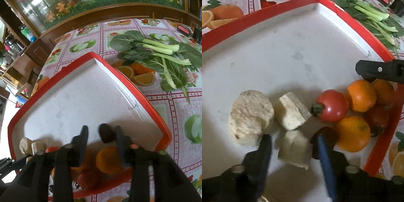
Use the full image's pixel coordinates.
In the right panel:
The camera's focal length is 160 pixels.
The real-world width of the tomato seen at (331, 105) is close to 3.1 centimetres.
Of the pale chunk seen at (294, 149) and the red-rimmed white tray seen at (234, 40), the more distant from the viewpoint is the red-rimmed white tray.
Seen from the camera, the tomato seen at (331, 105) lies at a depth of 14.0 centimetres.
